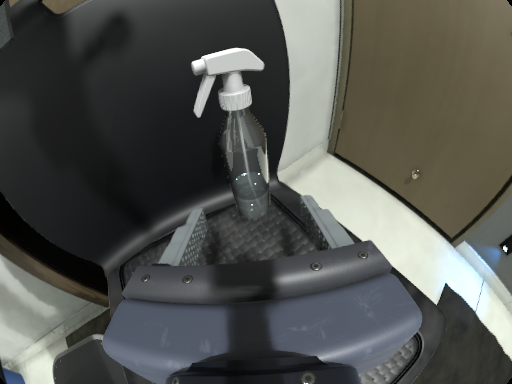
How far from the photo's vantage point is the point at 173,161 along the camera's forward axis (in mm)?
242

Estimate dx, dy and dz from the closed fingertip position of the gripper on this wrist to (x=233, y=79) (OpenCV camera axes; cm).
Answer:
(-1.6, -11.1, -2.4)

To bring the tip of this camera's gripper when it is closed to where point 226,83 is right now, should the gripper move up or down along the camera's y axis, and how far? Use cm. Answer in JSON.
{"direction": "up", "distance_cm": 11.0}

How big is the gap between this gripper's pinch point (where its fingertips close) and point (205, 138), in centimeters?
13.6

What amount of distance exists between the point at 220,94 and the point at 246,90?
0.023 m

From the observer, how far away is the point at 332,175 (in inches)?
35.76

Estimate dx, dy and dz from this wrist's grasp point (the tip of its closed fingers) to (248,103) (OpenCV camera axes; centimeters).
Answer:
(-0.4, -9.7, -0.5)

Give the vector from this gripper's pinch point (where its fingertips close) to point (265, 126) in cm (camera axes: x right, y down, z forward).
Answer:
(1.6, -11.0, 9.4)

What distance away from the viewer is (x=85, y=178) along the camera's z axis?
177mm

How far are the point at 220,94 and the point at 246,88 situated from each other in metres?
0.023

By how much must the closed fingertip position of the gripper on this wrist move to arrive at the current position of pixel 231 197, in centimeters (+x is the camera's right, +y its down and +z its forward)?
(-3.7, -0.9, 14.3)

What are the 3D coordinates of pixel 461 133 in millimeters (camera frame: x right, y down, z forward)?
(727, -207, 364)

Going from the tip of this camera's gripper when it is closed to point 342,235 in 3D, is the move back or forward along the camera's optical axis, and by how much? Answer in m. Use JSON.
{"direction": "back", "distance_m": 0.063}

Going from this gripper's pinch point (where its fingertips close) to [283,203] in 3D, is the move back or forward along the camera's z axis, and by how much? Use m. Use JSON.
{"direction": "forward", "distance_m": 0.129}

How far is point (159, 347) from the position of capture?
3.8 centimetres

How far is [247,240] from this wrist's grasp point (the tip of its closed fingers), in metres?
0.108

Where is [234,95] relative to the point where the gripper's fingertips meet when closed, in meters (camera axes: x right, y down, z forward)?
(-0.015, -0.098, -0.018)

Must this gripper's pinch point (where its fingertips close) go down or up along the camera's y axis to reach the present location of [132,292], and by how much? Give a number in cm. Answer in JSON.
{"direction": "down", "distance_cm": 2.4}

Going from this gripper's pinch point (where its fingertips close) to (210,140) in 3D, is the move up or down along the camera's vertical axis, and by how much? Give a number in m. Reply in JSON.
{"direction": "up", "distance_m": 0.087}

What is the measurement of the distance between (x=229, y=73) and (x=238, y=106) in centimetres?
3.1
